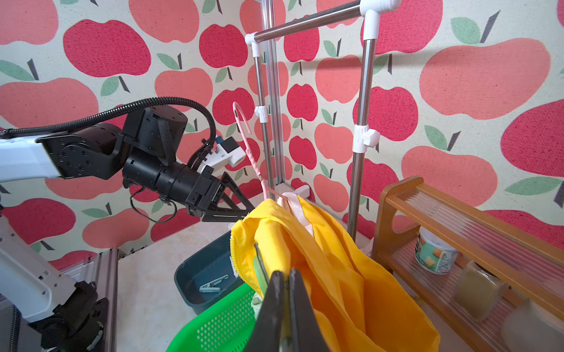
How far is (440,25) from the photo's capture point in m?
0.414

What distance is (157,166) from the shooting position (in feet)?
0.935

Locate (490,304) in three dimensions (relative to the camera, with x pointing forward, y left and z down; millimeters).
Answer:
(298, -313, 191)

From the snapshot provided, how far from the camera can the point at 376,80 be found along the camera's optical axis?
0.546 meters

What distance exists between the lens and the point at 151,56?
0.603 meters

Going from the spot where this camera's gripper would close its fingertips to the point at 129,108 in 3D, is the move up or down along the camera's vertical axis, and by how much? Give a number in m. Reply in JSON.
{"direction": "up", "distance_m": 0.123}

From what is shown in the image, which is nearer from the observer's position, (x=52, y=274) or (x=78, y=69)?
(x=52, y=274)

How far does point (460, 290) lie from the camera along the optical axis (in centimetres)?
32.9

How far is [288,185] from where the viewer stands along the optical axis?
1038 millimetres

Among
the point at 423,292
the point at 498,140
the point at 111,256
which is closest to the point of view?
the point at 423,292

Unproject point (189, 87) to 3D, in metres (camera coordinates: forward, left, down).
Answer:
(0.690, 0.329, -0.271)

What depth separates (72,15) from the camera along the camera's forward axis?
489 millimetres

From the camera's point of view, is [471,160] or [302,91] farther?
[302,91]

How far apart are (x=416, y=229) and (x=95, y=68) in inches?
36.66

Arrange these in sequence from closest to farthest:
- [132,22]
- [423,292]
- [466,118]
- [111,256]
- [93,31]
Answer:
1. [423,292]
2. [466,118]
3. [93,31]
4. [132,22]
5. [111,256]

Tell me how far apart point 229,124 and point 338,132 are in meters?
0.438

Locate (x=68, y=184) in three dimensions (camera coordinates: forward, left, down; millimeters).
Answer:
(596, 650, 41)

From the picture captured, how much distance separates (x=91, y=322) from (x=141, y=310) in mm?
97

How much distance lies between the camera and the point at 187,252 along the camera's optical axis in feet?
2.250

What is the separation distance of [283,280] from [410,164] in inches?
22.36

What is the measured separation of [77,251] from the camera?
2.180ft

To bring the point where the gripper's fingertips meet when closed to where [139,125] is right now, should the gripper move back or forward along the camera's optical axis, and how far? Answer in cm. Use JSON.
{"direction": "forward", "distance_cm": 16.4}

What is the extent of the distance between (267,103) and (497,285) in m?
0.828

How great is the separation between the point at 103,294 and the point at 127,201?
10.60 inches

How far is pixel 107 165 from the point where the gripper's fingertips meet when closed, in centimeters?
28.1

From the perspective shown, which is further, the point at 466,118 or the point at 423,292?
the point at 466,118

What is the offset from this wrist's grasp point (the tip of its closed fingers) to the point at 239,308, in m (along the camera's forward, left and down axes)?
(0.356, 0.100, 0.245)
